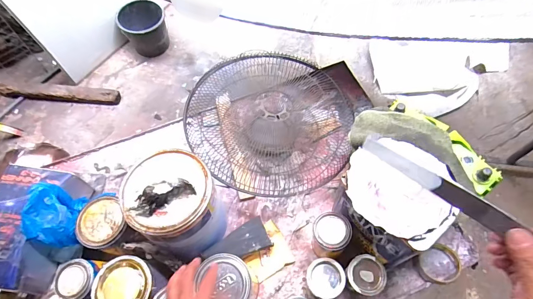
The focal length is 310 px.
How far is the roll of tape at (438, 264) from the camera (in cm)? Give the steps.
Endpoints: (415, 264), (461, 264)
Actual size ≈ 9.7 cm
Size in the image = 461 − 415 = 46 px
Distance from the camera = focal length × actual size / size in the image = 310 × 9.7 / 46 = 65.4 cm
